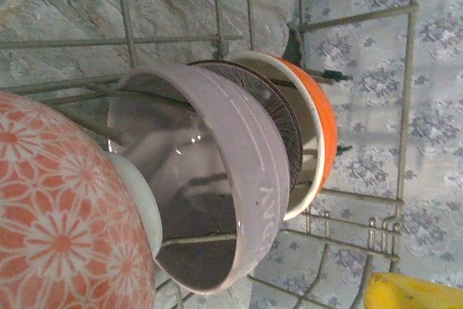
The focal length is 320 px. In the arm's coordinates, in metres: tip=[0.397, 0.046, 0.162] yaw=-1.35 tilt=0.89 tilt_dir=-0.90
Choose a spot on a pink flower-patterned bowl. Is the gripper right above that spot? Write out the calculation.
Pink flower-patterned bowl: pixel (48, 219)
Going straight down, the gripper lands at: (30, 216)
Error right in the image: about -0.041 m (as if seen from straight overhead; perspective puts the point's pixel right of the landing spot)
Error up in the image: about 0.029 m
Image right, in the arm's axes = (cos(yaw), sin(yaw)) = (cos(-1.35), sin(-1.35)) = (0.219, -0.976)
Image up, in the arm's axes = (-sin(yaw), cos(yaw)) = (0.976, 0.219)
Move = error right * image right + error up * image up = -0.041 * (0.219, -0.976) + 0.029 * (0.976, 0.219) = (0.019, 0.046) m
Goal = tip + move = (0.397, 0.046) + (0.019, 0.046) = (0.416, 0.092) m
Distance to move = sqrt(0.019^2 + 0.046^2) = 0.050 m
Lined up (within 0.02 m)? 0.050 >= 0.02, so no
